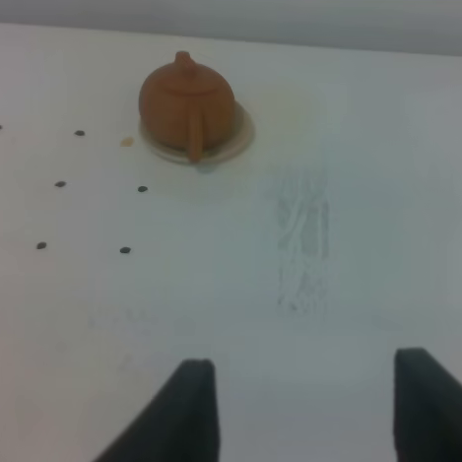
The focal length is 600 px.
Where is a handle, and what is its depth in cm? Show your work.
Location: (196, 136)
Endpoints: (196, 107), (196, 162)
Size in pixels = 162 - 107 = 55 px
True size ≈ 4.7 cm
Distance from the camera = focal length × true size / size in pixels = 600 × 4.7 / 55 = 51.3 cm
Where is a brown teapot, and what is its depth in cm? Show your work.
Location: (185, 98)
Endpoints: (158, 69), (217, 144)
Size in pixels = √((217 - 158)² + (144 - 69)²) = 95 px
True size ≈ 8.8 cm
Distance from the camera = focal length × true size / size in pixels = 600 × 8.8 / 95 = 55.6 cm
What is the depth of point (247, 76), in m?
0.671
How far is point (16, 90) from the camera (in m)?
0.614
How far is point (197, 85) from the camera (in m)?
0.537
